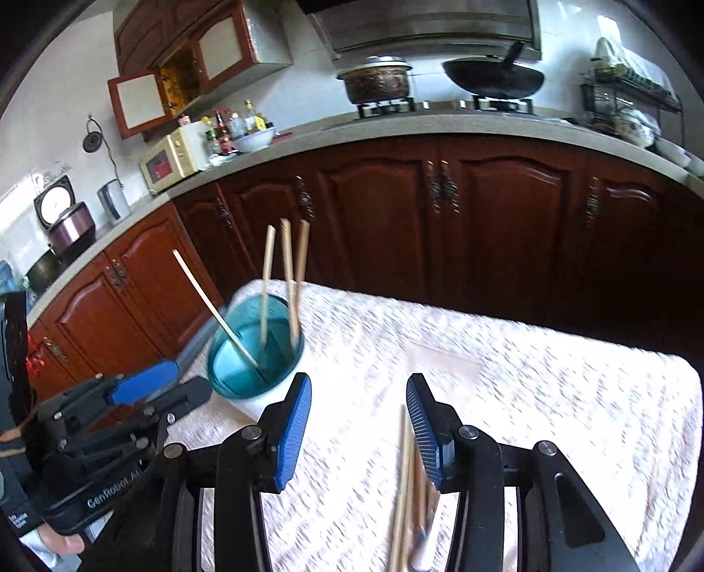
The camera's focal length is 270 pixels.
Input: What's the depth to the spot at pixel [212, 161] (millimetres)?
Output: ~924 mm
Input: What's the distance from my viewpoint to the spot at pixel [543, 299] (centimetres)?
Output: ~71 cm
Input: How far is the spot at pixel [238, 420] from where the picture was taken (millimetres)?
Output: ~342 mm
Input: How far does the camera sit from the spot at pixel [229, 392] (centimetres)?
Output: ~25 cm
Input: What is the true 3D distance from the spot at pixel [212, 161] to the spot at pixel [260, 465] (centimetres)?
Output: ~125 cm
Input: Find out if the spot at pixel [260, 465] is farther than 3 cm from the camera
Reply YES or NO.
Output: YES
